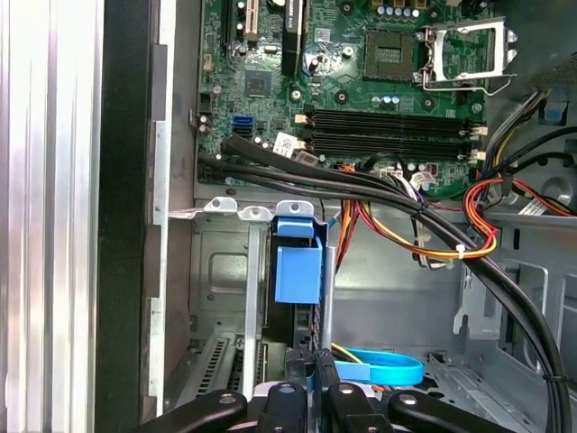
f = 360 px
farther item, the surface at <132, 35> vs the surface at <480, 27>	The surface at <480, 27>.
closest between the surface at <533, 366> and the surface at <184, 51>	The surface at <184, 51>.
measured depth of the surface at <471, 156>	0.294m.
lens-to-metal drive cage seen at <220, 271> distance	0.319m.
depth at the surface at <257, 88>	0.297m.
